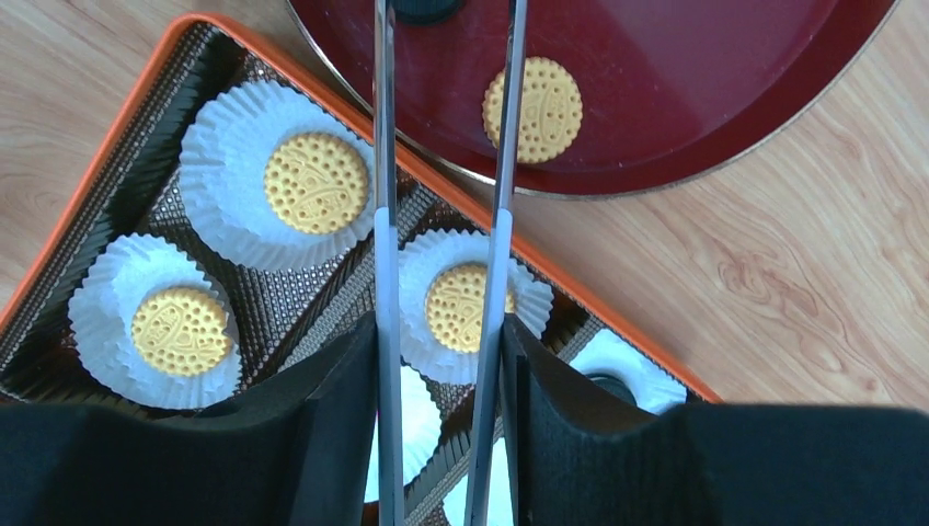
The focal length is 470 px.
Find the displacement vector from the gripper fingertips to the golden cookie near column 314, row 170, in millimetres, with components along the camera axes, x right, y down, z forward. (-62, -61, 70)
